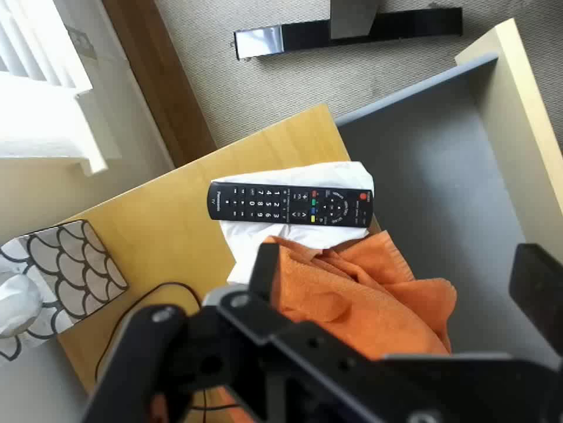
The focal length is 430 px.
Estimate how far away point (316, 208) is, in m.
0.55
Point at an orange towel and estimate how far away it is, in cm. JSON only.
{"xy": [349, 288], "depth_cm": 46.1}
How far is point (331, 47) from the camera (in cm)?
121.0
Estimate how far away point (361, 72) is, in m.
1.30
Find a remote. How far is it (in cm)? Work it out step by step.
Position in the image: (240, 201)
Opposite edges: (207, 200), (371, 208)
Size in the image = sqrt((371 - 207)^2 + (208 - 200)^2) = 164 px
Real size: about 21.3 cm
Depth = focal length * real size / size in the image = 430 * 21.3 / 164 = 55.8 cm
